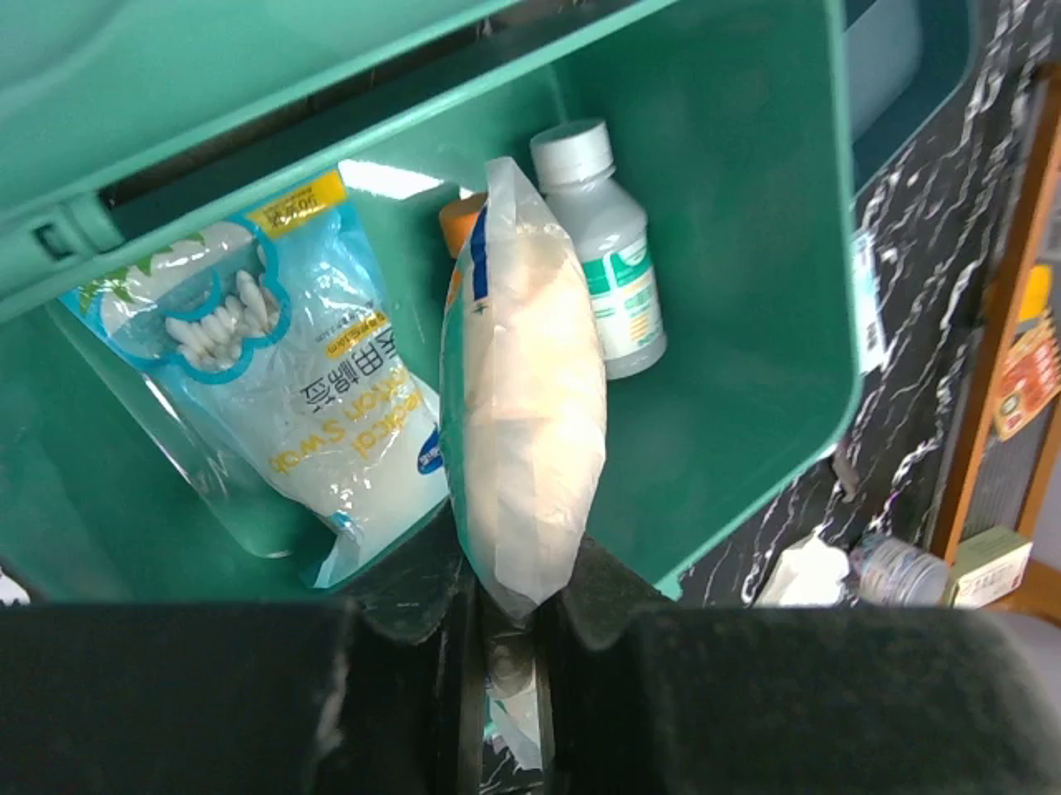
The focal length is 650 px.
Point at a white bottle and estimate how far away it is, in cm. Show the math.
Location: (599, 214)
Edge pixels: (566, 125), (651, 365)
Size in pixels = √((651 − 566)² + (365 − 125)²) = 255 px
Physical size ≈ 10.2 cm
Depth = focal length × physical size ÷ size in pixels = 650 × 10.2 ÷ 255 = 26.0 cm
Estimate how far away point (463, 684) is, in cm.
7.9
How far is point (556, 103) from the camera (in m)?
0.261
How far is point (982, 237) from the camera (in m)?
0.476
